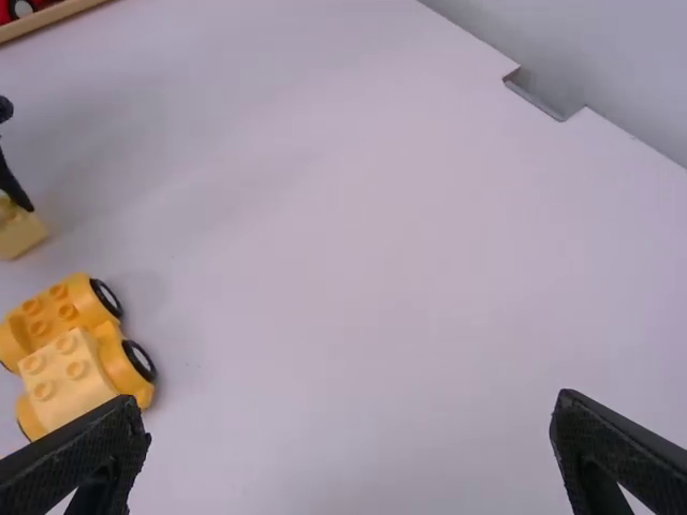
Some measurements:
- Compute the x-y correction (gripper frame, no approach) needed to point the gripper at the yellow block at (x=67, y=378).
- left by 13.6 cm / down by 6.6 cm
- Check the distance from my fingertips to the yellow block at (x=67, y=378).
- about 17.4 cm
